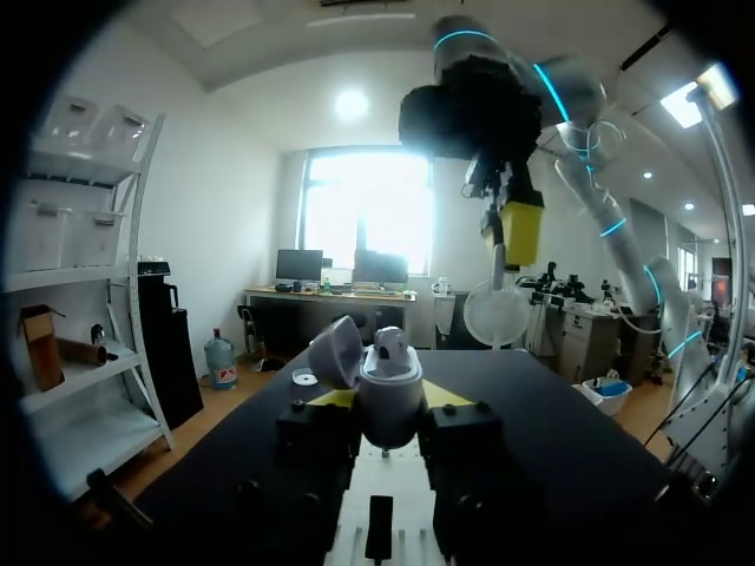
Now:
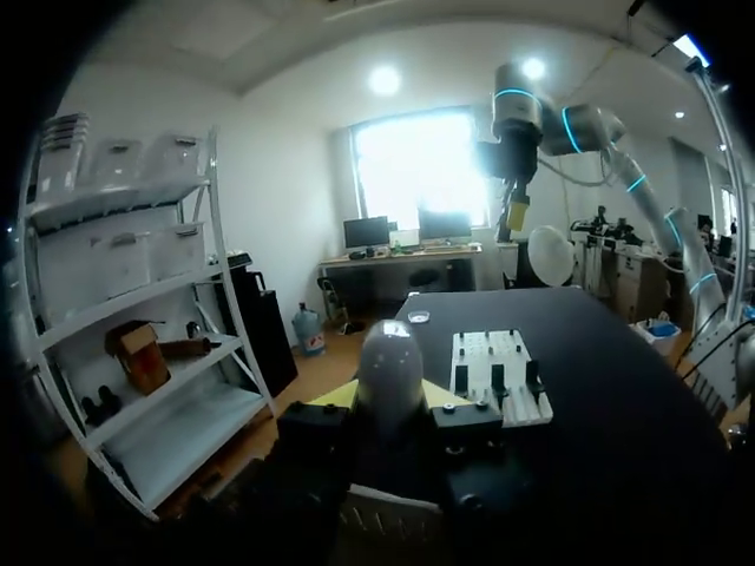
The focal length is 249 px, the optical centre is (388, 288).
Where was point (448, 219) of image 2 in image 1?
[386, 263]
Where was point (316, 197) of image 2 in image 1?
[255, 218]
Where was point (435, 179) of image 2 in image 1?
[380, 220]
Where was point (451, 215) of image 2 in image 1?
[390, 258]
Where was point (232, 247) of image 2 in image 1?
[154, 252]
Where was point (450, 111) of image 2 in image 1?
[410, 151]
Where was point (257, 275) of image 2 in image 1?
[172, 289]
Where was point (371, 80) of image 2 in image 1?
[337, 102]
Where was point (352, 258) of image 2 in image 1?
[278, 290]
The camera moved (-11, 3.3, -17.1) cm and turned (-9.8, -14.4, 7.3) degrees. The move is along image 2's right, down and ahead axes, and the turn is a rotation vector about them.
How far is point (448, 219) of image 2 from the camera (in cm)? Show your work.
Match in image 1: (386, 263)
Lens distortion: small
With the camera's turn undone = (386, 263) rotated by (9.8, 14.4, -7.3) degrees = (445, 214)
Disparity in y = 214 − 219 = -5 px, too small to triangulate
Estimated depth ≈ 263.4 cm
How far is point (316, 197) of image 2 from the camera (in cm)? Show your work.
Match in image 1: (255, 218)
Lens distortion: too large to triangulate
Estimated depth ≈ 274.8 cm
